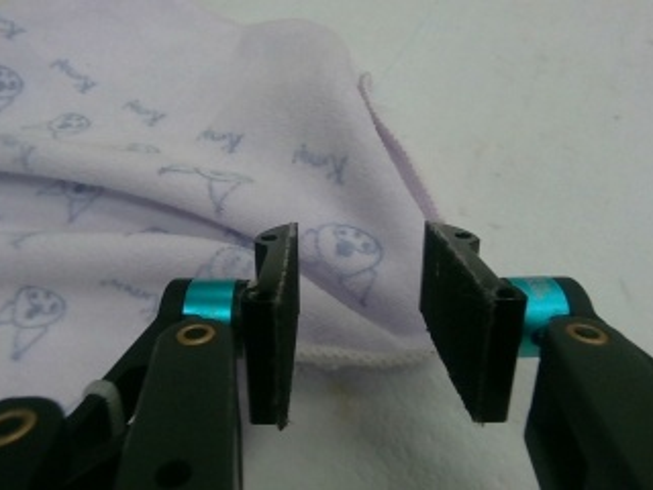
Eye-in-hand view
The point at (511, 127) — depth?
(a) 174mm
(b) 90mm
a
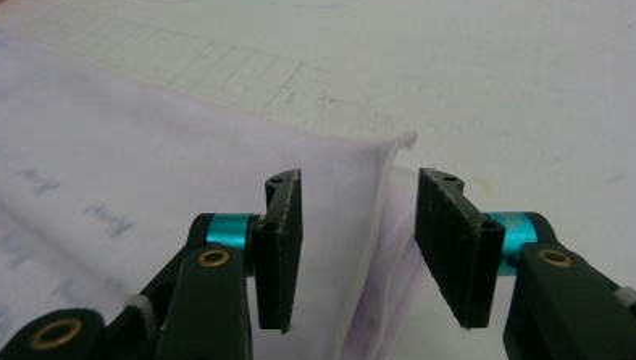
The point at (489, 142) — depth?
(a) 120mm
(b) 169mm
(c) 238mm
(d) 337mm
b
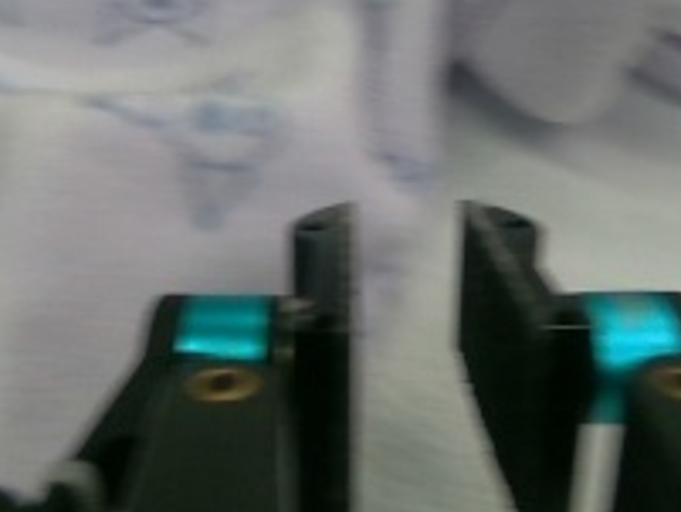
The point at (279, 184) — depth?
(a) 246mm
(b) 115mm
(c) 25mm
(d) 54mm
b
